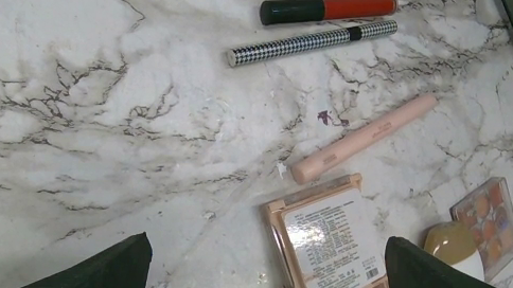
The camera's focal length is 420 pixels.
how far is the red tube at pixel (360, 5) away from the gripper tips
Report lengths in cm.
19 centimeters

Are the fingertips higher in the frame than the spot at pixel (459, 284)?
yes

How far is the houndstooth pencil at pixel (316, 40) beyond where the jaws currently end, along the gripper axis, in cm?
15 centimeters

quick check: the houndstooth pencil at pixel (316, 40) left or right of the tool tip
right

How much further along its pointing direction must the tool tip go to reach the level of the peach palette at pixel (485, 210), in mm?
126 millimeters

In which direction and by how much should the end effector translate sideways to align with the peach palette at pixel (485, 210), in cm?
right 17 centimeters

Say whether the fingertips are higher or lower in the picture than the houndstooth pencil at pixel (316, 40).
lower

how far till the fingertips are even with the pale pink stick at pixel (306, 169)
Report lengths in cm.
9 centimeters

